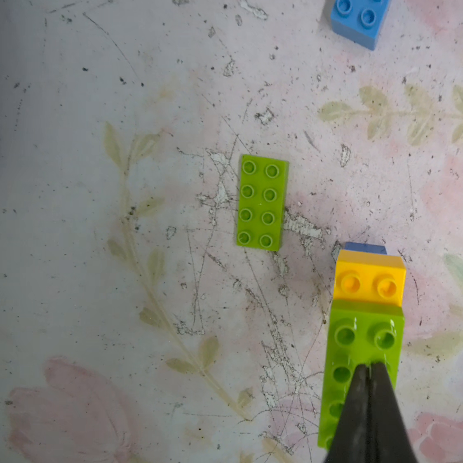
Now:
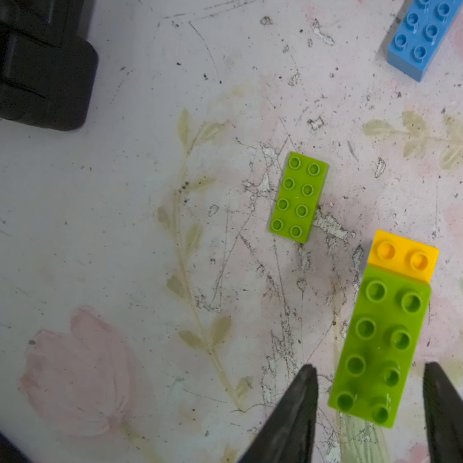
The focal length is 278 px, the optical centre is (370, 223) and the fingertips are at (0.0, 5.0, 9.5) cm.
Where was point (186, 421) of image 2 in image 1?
[195, 441]
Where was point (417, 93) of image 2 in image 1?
[373, 64]
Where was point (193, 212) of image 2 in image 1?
[148, 239]
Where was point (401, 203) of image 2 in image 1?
[373, 189]
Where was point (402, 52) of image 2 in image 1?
[348, 19]
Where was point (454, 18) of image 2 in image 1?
out of view
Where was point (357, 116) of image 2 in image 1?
[310, 101]
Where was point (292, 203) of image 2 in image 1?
[256, 212]
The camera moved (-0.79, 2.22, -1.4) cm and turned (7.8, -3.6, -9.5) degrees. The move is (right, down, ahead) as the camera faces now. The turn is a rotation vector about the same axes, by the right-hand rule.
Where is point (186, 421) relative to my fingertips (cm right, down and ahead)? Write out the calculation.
Match in image 1: (195, 441)
Lens distortion: small, but non-square pixels can throw off triangulation
Depth ≈ 24.7 cm
Right of the camera ≈ -16.4 cm
Down from the camera ≈ 16.6 cm
Offset = (right, down, depth) − fingertips = (-16.4, 16.6, 24.7) − (0.0, 5.0, 9.5) = (-16.4, 11.6, 15.2) cm
If I closed now, would that point be between the fingertips? no
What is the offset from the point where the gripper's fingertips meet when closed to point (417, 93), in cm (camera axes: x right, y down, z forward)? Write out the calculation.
Match in image 1: (373, 64)
Lens distortion: small
Corrected for the turn = (373, 64) rotated by (-7.8, 3.6, 9.5) degrees = (411, 114)
Parallax in y = 114 − 93 = 21 px
Pixels from centre = 114 − 223 = -109 px
Depth = (focal length × move down − pixels from centre × move ahead) ÷ parallax = (278 × 2.22 − (-109) × (-1.4)) ÷ 21 = (617.16 − 152.6) ÷ 21 = 464.56 ÷ 21 = 22.1 cm
Right of the camera ≈ 3.8 cm
Down from the camera ≈ -9.7 cm
Offset = (right, down, depth) − fingertips = (3.8, -9.7, 22.1) − (0.0, 5.0, 9.5) = (3.8, -14.7, 12.6) cm
If I closed now, would that point be between the fingertips? no
